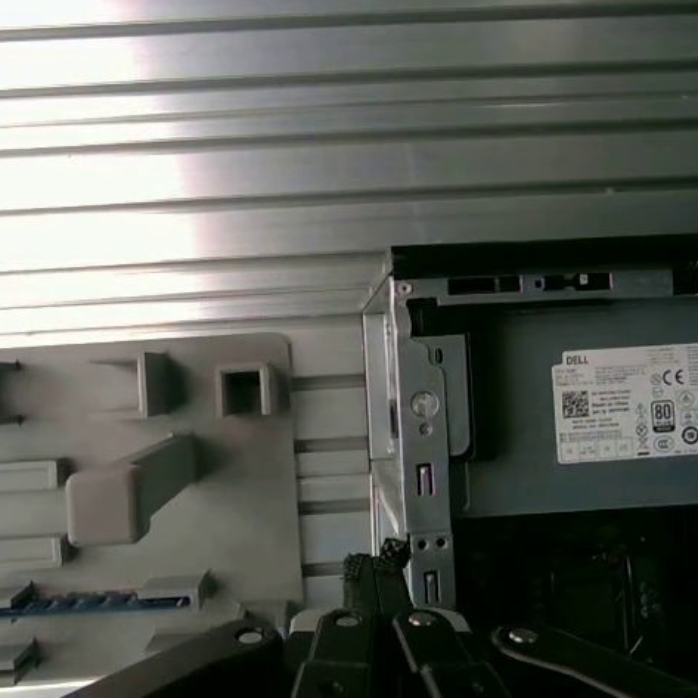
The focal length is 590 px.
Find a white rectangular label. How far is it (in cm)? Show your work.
Pixel: (638, 402)
Endpoints: (649, 347), (656, 456)
Span in the image = √((656 − 649)² + (456 − 347)²) = 109 px
Actual span ≈ 4.2 cm
Depth = focal length × actual span / span in the image = 590 × 4.2 / 109 = 22.7 cm
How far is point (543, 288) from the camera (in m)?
0.212
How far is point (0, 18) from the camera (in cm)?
38.0
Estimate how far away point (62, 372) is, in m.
0.368
